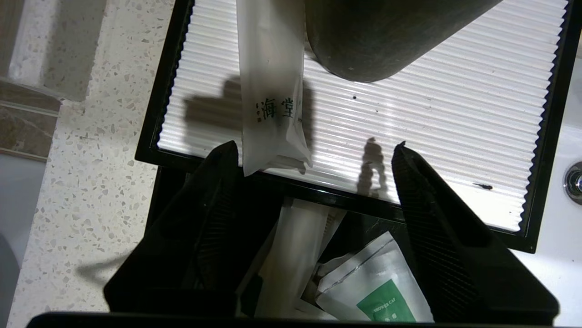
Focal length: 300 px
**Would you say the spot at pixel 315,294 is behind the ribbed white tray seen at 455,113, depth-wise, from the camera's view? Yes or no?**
yes

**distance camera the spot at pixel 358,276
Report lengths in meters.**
It's about 0.195 meters away.

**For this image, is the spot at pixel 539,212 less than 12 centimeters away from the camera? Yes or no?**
no

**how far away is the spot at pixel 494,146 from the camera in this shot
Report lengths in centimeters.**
16.2 centimeters.

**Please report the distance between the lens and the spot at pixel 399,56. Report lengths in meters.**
I'd say 0.119 meters.

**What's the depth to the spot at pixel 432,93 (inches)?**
That's 6.4 inches.

